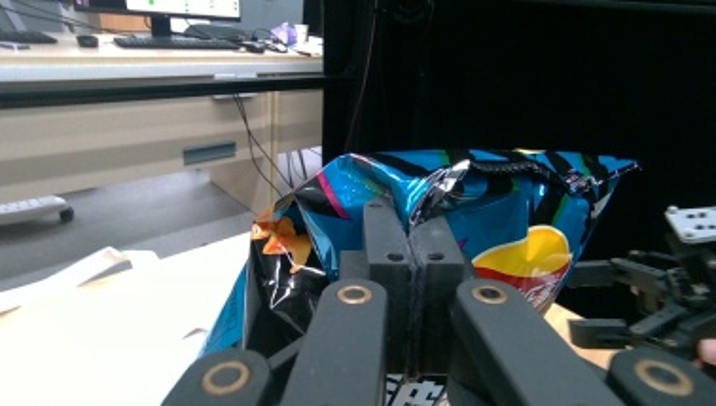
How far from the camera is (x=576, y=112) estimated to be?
3.747 ft

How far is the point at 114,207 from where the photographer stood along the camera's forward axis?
180.7cm

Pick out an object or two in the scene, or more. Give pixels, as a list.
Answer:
- chip bag [483,213]

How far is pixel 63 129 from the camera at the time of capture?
1.217m

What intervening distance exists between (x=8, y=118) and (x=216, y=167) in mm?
987

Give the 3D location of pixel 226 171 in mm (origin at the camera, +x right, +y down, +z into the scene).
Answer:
(-642, -151, 1997)

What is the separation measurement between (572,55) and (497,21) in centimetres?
26.1

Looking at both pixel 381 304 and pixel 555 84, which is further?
pixel 555 84

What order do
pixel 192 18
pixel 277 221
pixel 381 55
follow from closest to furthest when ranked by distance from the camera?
pixel 277 221 → pixel 381 55 → pixel 192 18

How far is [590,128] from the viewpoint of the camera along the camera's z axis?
112.7 cm

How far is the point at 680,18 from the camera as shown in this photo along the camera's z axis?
922 millimetres

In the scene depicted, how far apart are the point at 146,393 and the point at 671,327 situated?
16.95 inches

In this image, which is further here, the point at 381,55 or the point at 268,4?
the point at 268,4

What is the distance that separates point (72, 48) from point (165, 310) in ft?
4.062

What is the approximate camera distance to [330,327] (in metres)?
0.063

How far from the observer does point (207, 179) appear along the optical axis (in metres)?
2.175

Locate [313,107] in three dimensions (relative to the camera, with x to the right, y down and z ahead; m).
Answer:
(-0.194, -0.413, 1.781)

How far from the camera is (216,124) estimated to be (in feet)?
4.987
